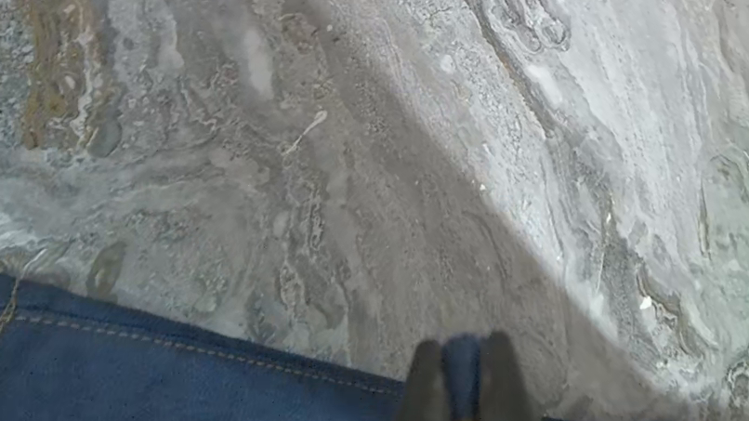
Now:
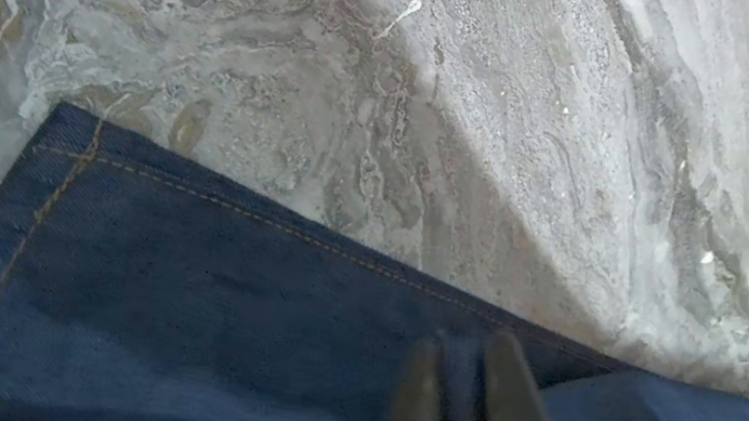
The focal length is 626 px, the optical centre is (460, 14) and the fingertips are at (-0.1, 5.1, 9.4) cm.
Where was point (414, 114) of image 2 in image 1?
[330, 218]
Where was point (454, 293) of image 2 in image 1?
[387, 383]
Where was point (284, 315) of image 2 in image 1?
out of view
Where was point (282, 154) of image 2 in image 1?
[200, 280]
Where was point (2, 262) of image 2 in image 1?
out of view
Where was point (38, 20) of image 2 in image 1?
out of view
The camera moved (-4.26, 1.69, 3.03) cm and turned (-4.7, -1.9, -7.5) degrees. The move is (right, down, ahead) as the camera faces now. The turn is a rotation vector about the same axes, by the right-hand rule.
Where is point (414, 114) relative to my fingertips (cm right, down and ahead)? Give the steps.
Match in image 1: (330, 218)
Lens distortion: small
Corrected for the turn = (330, 218) rotated by (4.7, 1.9, 7.5) degrees = (333, 145)
Disparity in x = 333 - 414 = -81 px
Pixels from centre = 333 - 460 = -127 px
Depth = (focal length * move right - pixels from centre * move ahead) / disparity = (626 * (-4.26) - (-127) * 3.03) / (-81) = (-2666.76 - (-384.81)) / (-81) = -2281.95 / (-81) = 28.2 cm
Right of the camera ~ -2.1 cm
Down from the camera ~ 4.2 cm
From the fingertips = (right, down, depth) - fingertips = (-2.1, 4.2, 28.2) - (-0.1, 5.1, 9.4) = (-2.0, -0.9, 18.8) cm
If I closed now, would that point be between the fingertips? no
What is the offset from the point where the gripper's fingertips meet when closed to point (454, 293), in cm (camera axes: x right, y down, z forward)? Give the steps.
Match in image 1: (387, 383)
Lens distortion: small
Corrected for the turn = (387, 383) rotated by (4.7, 1.9, 7.5) degrees = (369, 305)
Disparity in x = 369 - 454 = -85 px
Pixels from centre = 369 - 460 = -91 px
Depth = (focal length * move right - pixels from centre * move ahead) / disparity = (626 * (-4.26) - (-91) * 3.03) / (-85) = (-2666.76 - (-275.73)) / (-85) = -2391.03 / (-85) = 28.1 cm
Right of the camera ~ -0.2 cm
Down from the camera ~ 11.7 cm
From the fingertips = (right, down, depth) - fingertips = (-0.2, 11.7, 28.1) - (-0.1, 5.1, 9.4) = (-0.1, 6.6, 18.7) cm
If I closed now, would that point be between the fingertips? no
